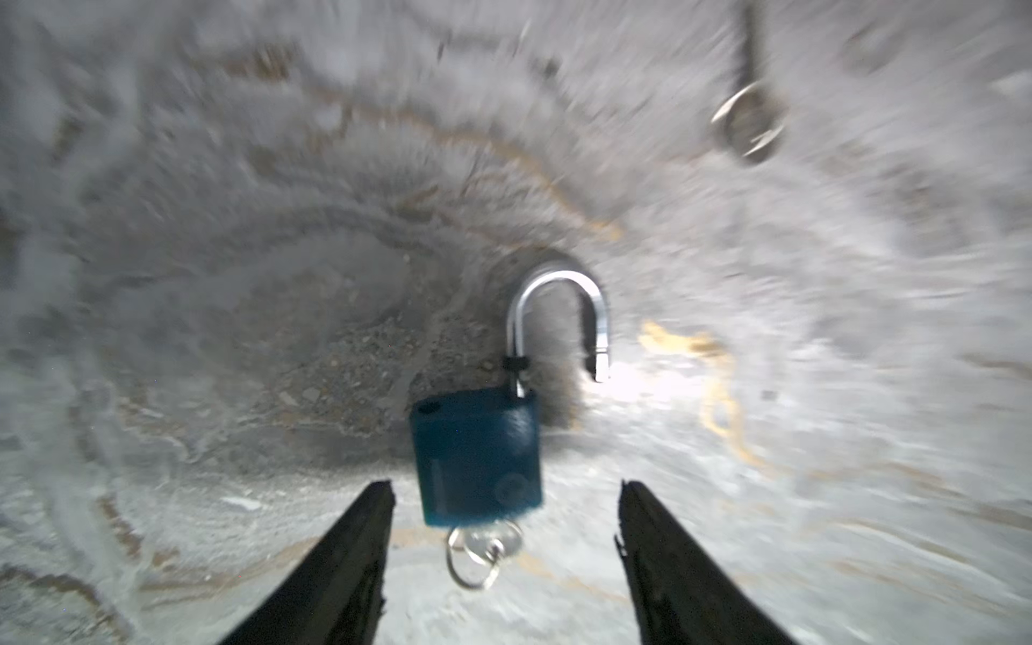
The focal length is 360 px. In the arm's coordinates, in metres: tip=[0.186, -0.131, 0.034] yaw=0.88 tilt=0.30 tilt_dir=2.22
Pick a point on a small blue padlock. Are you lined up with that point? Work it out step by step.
Small blue padlock: at (474, 431)
Where the gripper would land: (501, 481)
Error right in the picture ≈ -0.007 m
Error up in the picture ≈ 0.015 m
Picture right, in the arm's axes = (cos(yaw), sin(yaw)) = (cos(0.88), sin(0.88)) = (0.637, 0.771)
Picture up, in the arm's axes = (-sin(yaw), cos(yaw)) = (-0.771, 0.637)
Move = error right * picture right + error up * picture up = -0.007 * (0.637, 0.771) + 0.015 * (-0.771, 0.637) = (-0.016, 0.004) m
Goal = tip + move = (0.186, -0.131) + (-0.016, 0.004) = (0.170, -0.127) m
Distance to move = sqrt((-0.016)^2 + 0.004^2) = 0.016 m
Lined up (within 0.02 m)? 0.016 < 0.02, so yes
